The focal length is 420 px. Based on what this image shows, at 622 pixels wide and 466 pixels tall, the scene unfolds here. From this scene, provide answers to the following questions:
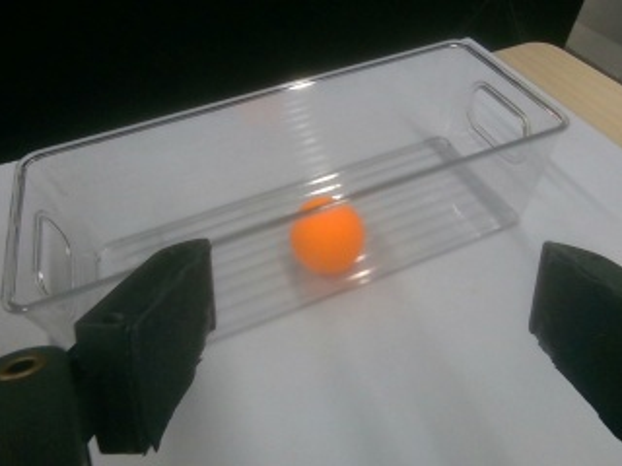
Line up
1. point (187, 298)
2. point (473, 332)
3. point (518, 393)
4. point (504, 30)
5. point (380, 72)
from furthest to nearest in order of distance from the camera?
point (504, 30), point (380, 72), point (473, 332), point (518, 393), point (187, 298)

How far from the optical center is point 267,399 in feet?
0.66

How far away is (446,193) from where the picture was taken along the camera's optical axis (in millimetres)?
205

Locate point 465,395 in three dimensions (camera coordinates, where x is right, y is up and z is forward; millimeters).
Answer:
(72, -76, 193)

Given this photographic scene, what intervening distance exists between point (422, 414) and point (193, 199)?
18.1 centimetres

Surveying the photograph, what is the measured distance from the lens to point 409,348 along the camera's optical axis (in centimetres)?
20.9

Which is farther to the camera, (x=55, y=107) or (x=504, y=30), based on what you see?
(x=504, y=30)

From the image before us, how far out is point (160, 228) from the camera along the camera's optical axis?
0.27m

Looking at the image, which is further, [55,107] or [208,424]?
[55,107]

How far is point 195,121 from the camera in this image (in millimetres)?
232

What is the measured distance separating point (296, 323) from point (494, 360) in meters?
0.10

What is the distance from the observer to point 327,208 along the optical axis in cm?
18.1

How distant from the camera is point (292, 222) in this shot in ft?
0.59

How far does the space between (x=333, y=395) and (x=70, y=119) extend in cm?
93.8

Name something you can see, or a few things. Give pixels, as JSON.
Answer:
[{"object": "clear plastic bin", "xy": [516, 121]}]

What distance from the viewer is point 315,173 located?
0.29 metres

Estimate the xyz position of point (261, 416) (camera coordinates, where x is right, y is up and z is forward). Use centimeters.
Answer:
(-2.3, -8.5, 19.5)

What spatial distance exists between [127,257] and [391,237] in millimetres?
159
